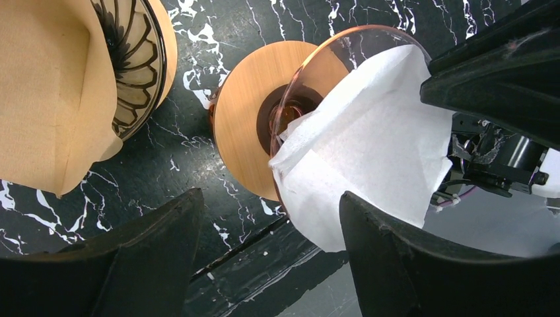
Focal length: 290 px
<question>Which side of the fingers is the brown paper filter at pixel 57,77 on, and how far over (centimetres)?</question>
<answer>Left: 11.8 centimeters.</answer>
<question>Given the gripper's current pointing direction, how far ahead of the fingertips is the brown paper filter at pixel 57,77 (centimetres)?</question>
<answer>5.3 centimeters.</answer>
